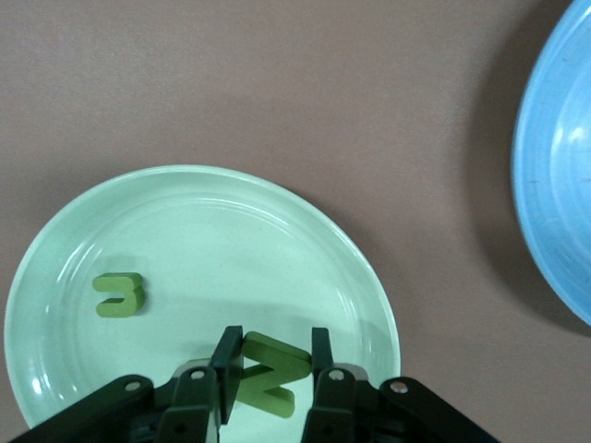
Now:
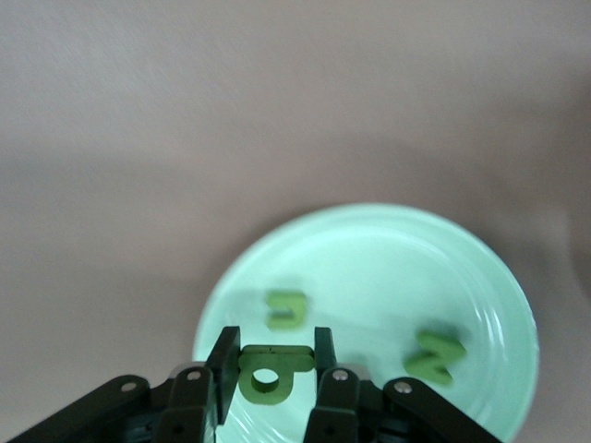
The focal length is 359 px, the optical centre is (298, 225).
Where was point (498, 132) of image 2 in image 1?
[342, 76]
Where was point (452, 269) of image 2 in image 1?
[302, 244]
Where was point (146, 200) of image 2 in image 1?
out of view
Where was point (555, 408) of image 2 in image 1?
hidden
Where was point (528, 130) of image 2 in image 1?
[379, 71]
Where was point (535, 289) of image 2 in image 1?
[413, 265]
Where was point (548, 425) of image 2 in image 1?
hidden
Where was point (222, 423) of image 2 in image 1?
on the gripper
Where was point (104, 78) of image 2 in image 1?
out of view
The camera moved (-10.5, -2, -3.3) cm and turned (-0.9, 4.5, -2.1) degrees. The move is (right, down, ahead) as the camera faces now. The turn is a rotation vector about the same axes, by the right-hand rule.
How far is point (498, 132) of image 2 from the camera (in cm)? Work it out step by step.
Match in image 1: (342, 76)
Lens distortion: small
Corrected for the turn = (342, 76) rotated by (0.9, -4.5, 2.1) degrees = (319, 72)
Disparity in x = 319 - 498 = -179 px
Pixels from centre = 319 - 298 = 21 px
Depth = (focal length × move right - pixels from centre × move ahead) / disparity = (359 × (-10.5) - 21 × (-3.3)) / (-179) = (-3769.5 - (-69.3)) / (-179) = -3700.2 / (-179) = 20.7 cm
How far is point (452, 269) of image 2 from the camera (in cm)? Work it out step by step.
Match in image 1: (302, 244)
Lens distortion: small
Corrected for the turn = (302, 244) rotated by (0.9, -4.5, 2.1) degrees = (273, 238)
Disparity in x = 273 - 452 = -179 px
Pixels from centre = 273 - 298 = -25 px
Depth = (focal length × move right - pixels from centre × move ahead) / disparity = (359 × (-10.5) - (-25) × (-3.3)) / (-179) = (-3769.5 - 82.5) / (-179) = -3852 / (-179) = 21.5 cm
